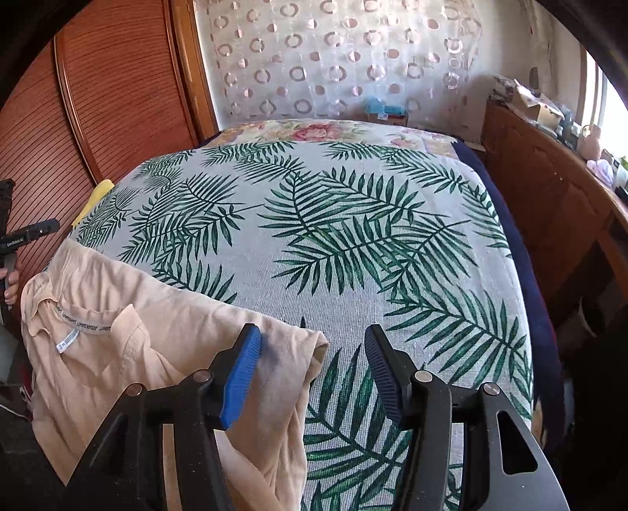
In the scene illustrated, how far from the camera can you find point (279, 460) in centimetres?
9.6

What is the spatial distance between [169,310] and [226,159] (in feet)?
0.92

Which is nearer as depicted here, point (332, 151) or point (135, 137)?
point (332, 151)

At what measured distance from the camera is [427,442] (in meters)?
0.05

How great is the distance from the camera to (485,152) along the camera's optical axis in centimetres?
141.1

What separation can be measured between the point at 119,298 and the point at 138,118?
113.6 cm

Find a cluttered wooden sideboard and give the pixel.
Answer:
(550,197)

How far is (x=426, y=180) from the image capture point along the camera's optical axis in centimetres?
25.3

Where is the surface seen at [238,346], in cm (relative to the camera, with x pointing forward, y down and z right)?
(9.8, 3.3, -3.1)

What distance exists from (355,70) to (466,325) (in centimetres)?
203.3

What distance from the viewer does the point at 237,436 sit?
10.5cm

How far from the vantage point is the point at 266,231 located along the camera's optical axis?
0.708 ft

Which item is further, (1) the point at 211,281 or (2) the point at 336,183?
(2) the point at 336,183

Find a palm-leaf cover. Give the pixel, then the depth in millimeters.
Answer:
(353, 236), 202 millimeters

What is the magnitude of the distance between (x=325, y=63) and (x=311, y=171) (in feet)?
6.11

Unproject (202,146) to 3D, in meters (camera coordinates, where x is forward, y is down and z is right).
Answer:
(1.103, -0.664, -0.584)

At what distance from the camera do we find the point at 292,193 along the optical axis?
0.25m

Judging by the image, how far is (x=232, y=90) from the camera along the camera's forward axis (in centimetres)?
168.9

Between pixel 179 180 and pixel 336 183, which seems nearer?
pixel 336 183
